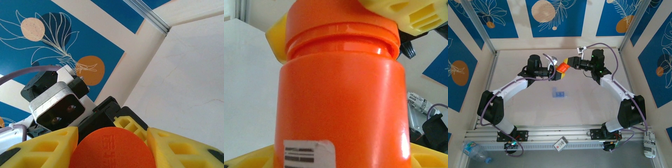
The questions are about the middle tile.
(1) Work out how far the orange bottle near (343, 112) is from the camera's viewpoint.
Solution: 49mm
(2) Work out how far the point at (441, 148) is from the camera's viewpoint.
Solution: 380mm
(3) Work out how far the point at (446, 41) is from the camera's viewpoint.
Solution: 574mm
